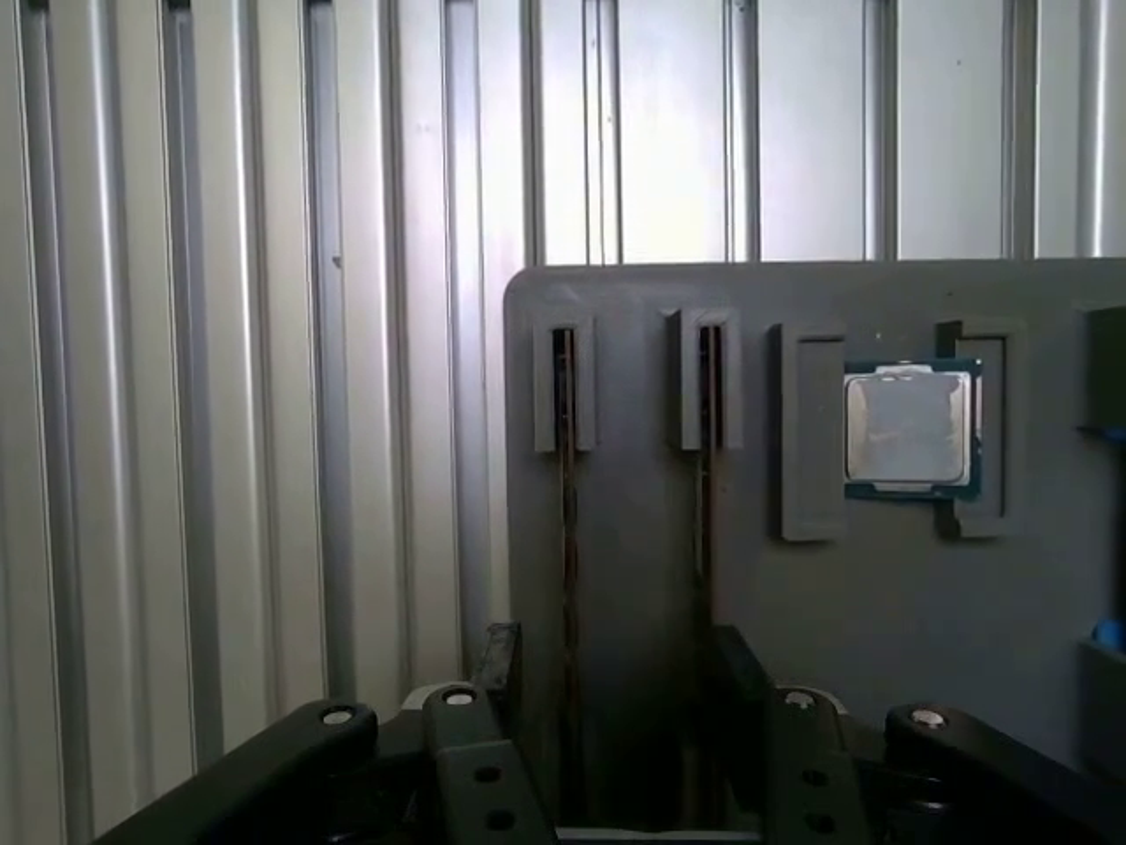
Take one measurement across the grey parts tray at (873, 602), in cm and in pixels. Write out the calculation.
True size ≈ 16.8 cm
Opposite edges: (510, 546), (1113, 537)
Apparent size = √((1113 - 510)² + (546 - 537)²) = 603 px
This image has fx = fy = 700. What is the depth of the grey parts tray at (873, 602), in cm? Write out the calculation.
Distance from the camera = focal length · true size / apparent size = 700 · 16.8 / 603 = 19.5 cm
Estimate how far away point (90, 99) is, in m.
0.194
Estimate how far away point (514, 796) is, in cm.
8.2
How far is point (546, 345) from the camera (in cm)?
16.8
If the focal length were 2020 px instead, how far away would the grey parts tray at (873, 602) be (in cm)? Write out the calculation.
Distance from the camera = focal length · true size / apparent size = 2020 · 16.8 / 603 = 56.3 cm
